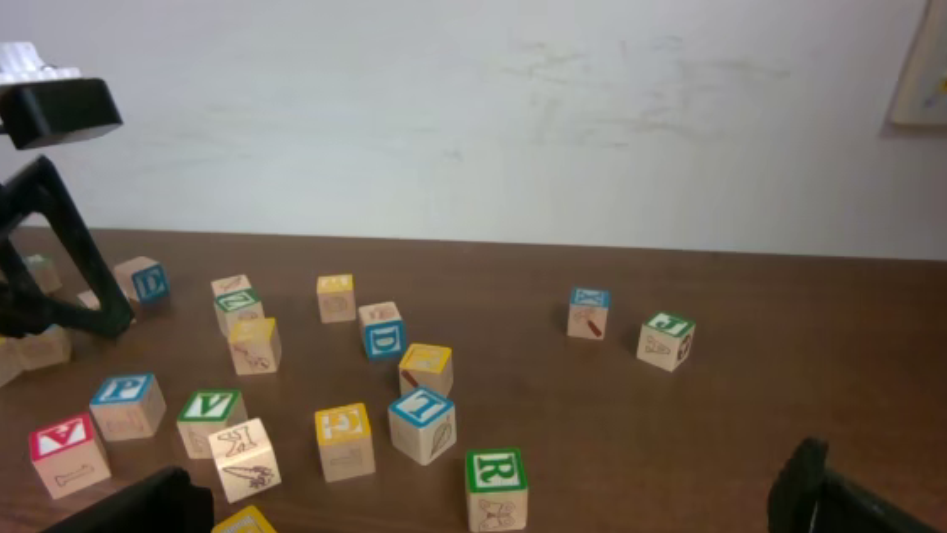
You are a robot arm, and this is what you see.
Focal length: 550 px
<question>is the blue-lettered cube located at x=423, y=412 thinner than 3.2 inches across
A: Yes
B: No</question>
<answer>A</answer>
